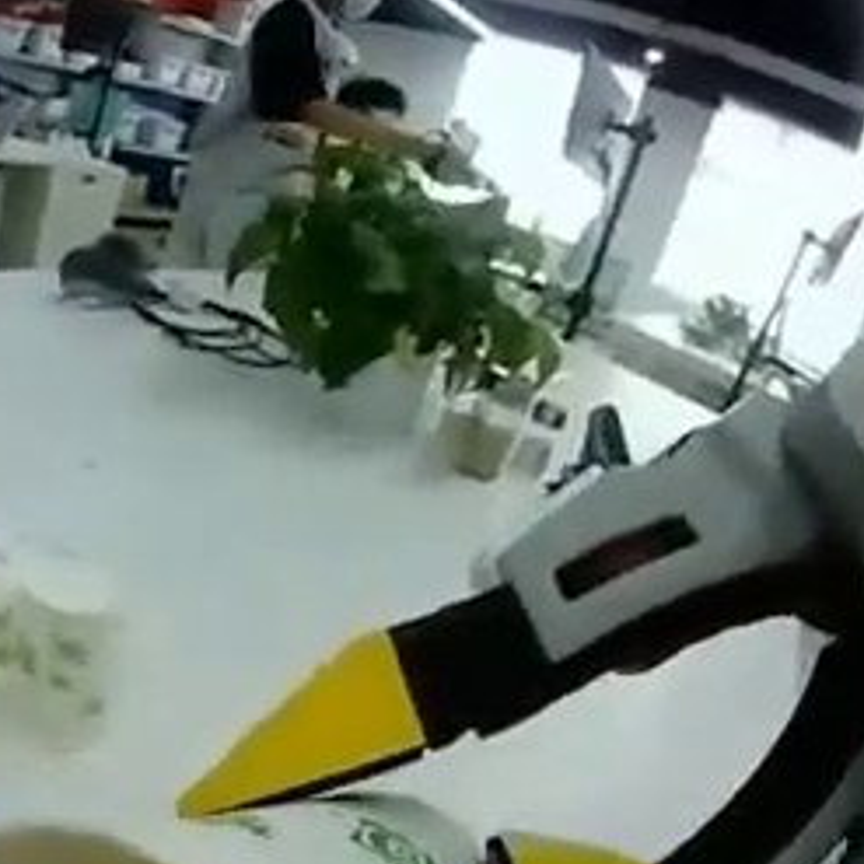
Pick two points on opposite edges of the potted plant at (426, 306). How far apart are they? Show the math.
Actual size ≈ 38.1 cm
Edge pixels: (256, 221), (553, 370)
Apparent size = √((553 - 256)² + (370 - 221)²) = 332 px
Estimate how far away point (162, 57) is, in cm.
441.8
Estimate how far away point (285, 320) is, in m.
0.82
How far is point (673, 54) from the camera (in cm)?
485.8
